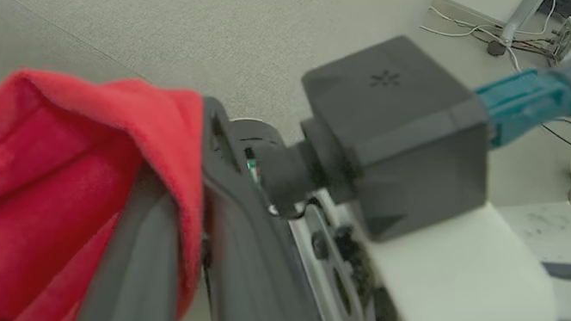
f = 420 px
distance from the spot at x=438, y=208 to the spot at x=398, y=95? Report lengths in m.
0.026 meters
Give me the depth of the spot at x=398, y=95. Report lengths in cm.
9.1 centimeters
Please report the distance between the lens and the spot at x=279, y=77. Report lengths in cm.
47.5 centimeters
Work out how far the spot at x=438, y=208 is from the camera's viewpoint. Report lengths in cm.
10.0 centimeters
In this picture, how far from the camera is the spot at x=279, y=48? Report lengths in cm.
50.6 centimeters
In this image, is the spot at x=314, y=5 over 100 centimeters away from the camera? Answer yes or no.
no
